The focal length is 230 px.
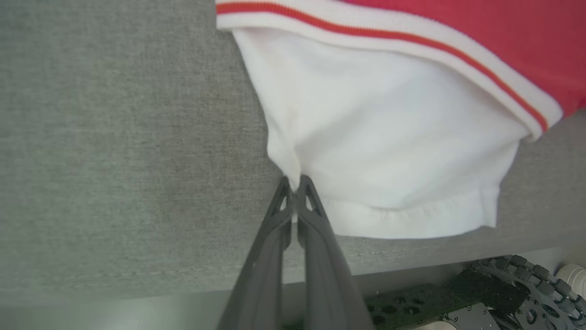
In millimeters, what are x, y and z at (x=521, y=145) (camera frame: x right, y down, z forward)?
(119, -7, 110)

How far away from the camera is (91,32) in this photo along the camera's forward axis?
75mm

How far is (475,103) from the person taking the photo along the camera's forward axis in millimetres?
95

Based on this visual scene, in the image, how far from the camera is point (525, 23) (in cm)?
9.3

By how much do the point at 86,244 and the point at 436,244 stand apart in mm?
169

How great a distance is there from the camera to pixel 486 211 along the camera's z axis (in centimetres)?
11.7

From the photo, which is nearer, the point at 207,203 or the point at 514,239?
the point at 207,203

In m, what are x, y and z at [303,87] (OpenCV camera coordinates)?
(0.005, -0.027, 0.085)

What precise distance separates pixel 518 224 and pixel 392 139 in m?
0.10

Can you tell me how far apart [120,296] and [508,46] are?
0.20m

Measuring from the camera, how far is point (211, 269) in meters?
0.10

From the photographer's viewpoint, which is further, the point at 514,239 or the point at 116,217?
the point at 514,239

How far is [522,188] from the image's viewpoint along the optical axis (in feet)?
0.38

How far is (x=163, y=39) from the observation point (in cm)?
7.9

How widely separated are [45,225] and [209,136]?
0.07 metres

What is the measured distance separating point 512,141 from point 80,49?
0.611ft

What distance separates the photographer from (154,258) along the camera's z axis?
94 mm

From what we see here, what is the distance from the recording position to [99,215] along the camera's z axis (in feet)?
0.28

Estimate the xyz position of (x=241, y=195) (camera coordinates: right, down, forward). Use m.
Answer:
(-0.021, 0.015, 0.093)

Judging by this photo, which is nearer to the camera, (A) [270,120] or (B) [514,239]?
(A) [270,120]

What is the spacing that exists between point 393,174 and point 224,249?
3.21 inches
